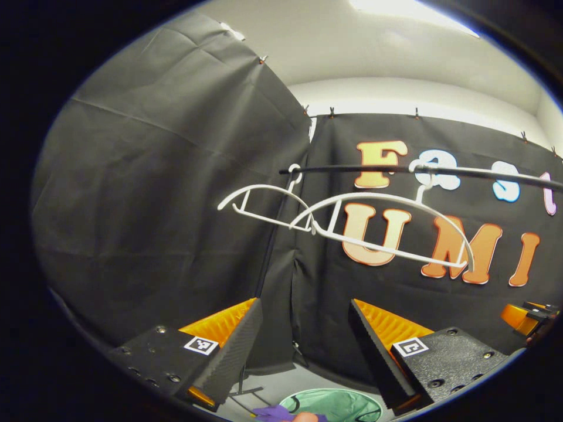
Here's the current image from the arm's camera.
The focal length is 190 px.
<question>Depth estimate for pixel (x=206, y=149), please. I need it in metres. Tell me briefly.</question>
<answer>Close to 0.560 m.</answer>
<question>What is the distance between the camera and pixel (x=341, y=274)? I need it in metres. Answer in a sentence.</question>
<answer>It's roughly 0.800 m from the lens.</answer>
<question>What's the straight distance from the rail seen at (x=463, y=173) over to the black cloth wall seen at (x=169, y=193)? I need it in metres. Tell me briefly.</question>
<answer>0.689 m</answer>
